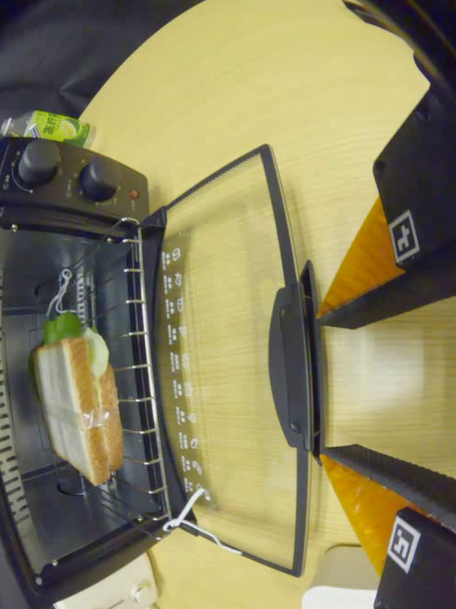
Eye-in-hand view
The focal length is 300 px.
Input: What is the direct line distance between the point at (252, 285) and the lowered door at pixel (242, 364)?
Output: Roughly 0.054 meters
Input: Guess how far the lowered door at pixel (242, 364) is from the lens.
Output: Roughly 0.196 meters
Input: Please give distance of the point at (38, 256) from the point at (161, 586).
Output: Roughly 0.390 meters
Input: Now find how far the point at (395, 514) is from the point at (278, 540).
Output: Roughly 0.133 meters
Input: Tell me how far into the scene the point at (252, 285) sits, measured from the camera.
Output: Roughly 0.200 meters
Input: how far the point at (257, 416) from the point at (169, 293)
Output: Roughly 0.131 meters
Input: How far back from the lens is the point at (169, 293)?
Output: Roughly 0.248 meters
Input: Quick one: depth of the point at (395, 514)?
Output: Roughly 0.065 meters
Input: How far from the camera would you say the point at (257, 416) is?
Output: Roughly 0.182 meters
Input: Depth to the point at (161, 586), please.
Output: Roughly 0.227 meters
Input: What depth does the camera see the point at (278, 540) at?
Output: Roughly 0.155 meters
